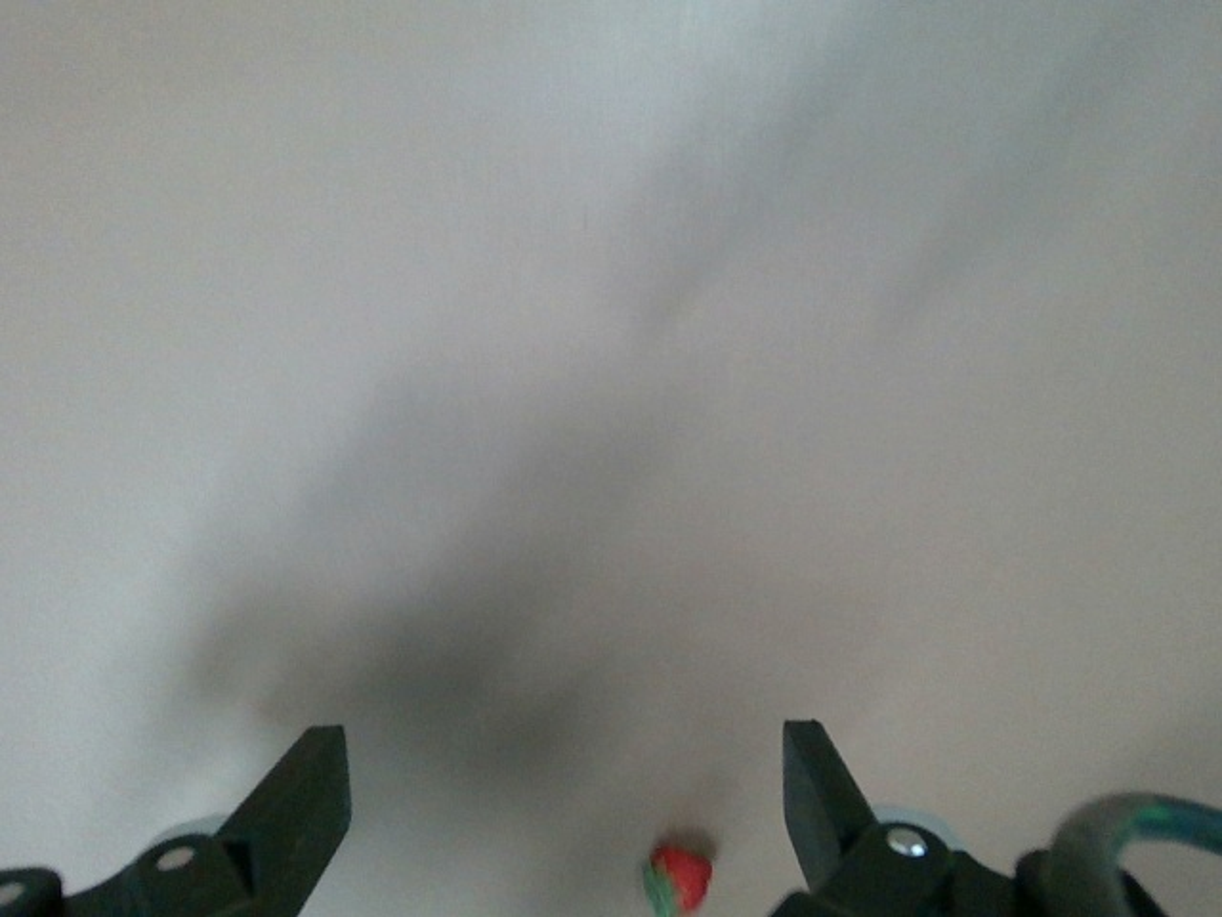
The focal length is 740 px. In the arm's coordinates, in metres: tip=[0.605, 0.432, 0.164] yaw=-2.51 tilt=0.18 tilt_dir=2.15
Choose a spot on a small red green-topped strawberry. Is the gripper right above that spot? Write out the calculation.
Small red green-topped strawberry: at (676, 874)
Spot straight below the gripper: (590, 487)
Gap right in the picture ≈ 0.039 m
Gap up in the picture ≈ -0.199 m
Picture right, in the arm's axes = (cos(yaw), sin(yaw)) = (cos(-2.51), sin(-2.51)) = (-0.807, -0.590)
Picture up, in the arm's axes = (-sin(yaw), cos(yaw)) = (0.590, -0.807)
Move = gap right × picture right + gap up × picture up = 0.039 × (-0.807, -0.590) + (-0.199) × (0.590, -0.807) = (-0.149, 0.138) m
Target = tip + move = (0.605, 0.432) + (-0.149, 0.138) = (0.456, 0.570) m
Length of the move = √((-0.149)² + 0.138²) = 0.203 m
Lined up (within 0.02 m)? 0.203 ≥ 0.02, so no
